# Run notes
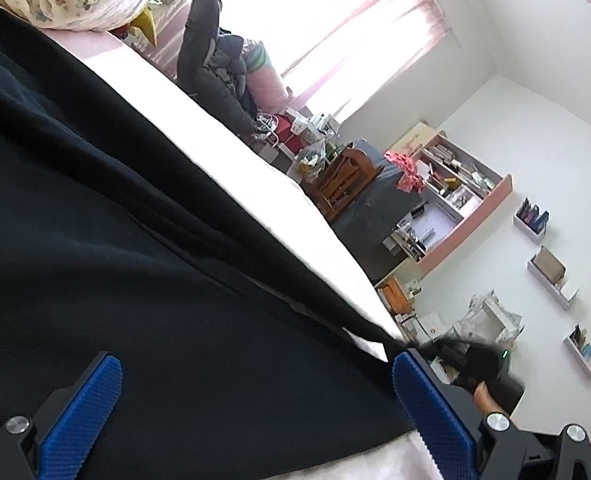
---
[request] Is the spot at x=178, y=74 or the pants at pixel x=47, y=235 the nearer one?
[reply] The pants at pixel x=47, y=235.
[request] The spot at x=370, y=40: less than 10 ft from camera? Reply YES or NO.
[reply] YES.
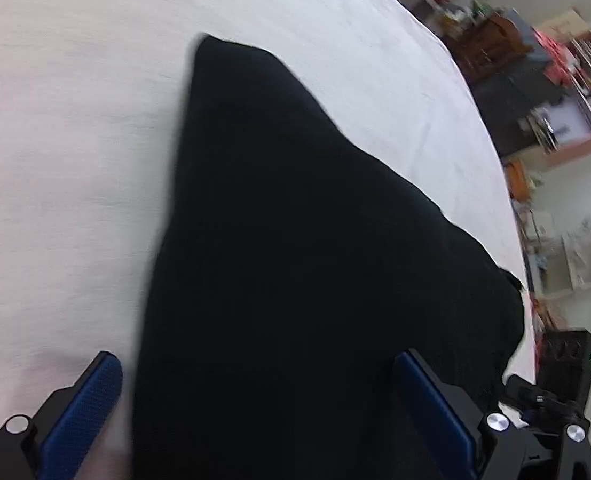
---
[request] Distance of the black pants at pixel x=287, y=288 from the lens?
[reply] Approx. 0.4 ft.
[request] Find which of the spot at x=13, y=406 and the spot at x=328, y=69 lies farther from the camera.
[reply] The spot at x=328, y=69.
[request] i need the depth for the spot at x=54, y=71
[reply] Approx. 0.3 ft.
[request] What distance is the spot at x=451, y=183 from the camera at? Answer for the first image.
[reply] Approx. 8.9 ft.
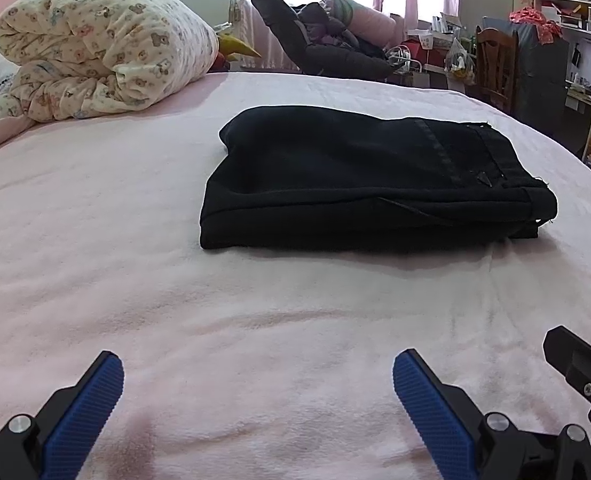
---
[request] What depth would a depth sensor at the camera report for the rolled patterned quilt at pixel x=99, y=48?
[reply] Approx. 1.7 ft.
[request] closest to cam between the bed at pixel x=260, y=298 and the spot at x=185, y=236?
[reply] The bed at pixel x=260, y=298.
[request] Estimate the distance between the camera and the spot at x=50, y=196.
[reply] Approx. 0.9 ft.
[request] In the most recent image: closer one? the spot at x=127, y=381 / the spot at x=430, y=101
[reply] The spot at x=127, y=381.
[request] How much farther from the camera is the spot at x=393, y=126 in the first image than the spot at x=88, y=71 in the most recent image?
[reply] 8.3 ft.
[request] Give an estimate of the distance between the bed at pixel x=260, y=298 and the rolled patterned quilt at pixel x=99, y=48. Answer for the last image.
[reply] Approx. 2.2 ft.
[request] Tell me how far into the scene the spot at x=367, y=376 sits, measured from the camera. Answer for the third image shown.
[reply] Approx. 0.5 ft.
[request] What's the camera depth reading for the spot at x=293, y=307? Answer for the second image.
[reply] Approx. 0.4 ft.
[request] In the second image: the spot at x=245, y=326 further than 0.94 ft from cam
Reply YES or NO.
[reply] NO.
